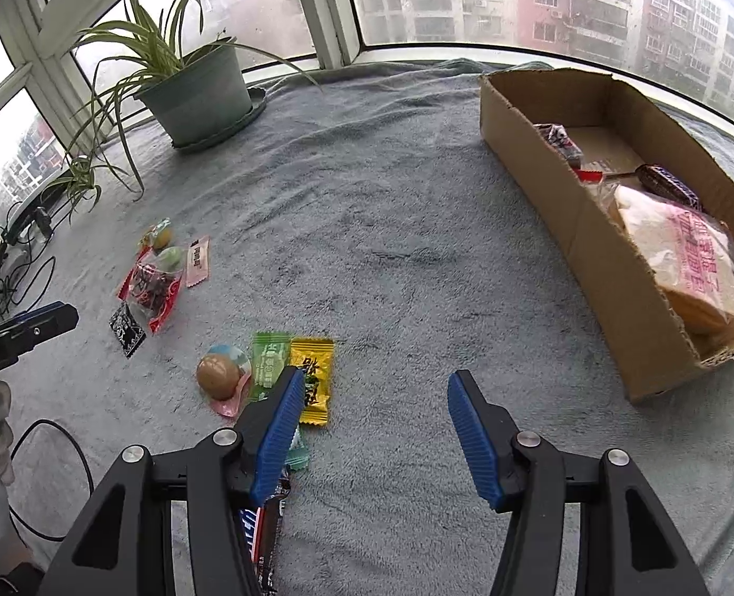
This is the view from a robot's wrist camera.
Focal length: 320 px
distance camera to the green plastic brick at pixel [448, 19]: Green plastic brick not found.
